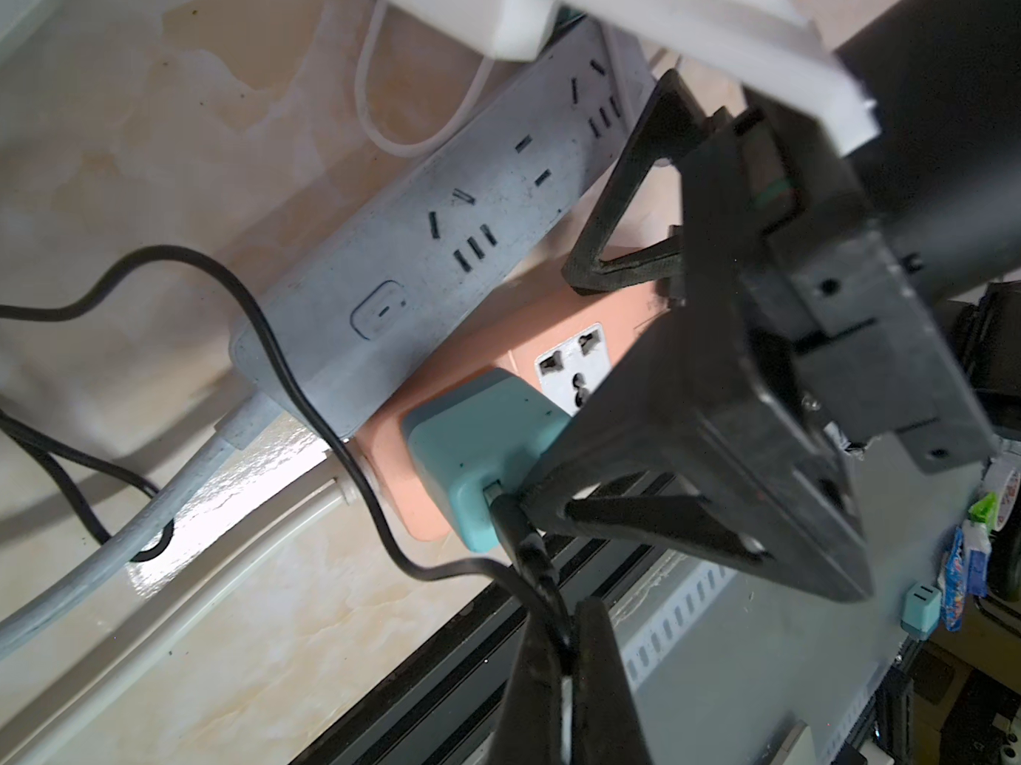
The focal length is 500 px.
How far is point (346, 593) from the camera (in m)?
0.193
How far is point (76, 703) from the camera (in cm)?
15.0
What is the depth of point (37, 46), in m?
0.121
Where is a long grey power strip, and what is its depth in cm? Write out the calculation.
Position in the image: (369, 304)
Opposite edges: (419, 164), (514, 265)
Span in the image = √((514 - 419)² + (265 - 164)²) = 139 px
Real span ≈ 4.4 cm
Distance from the camera = focal length × real span / span in the image = 500 × 4.4 / 139 = 15.8 cm
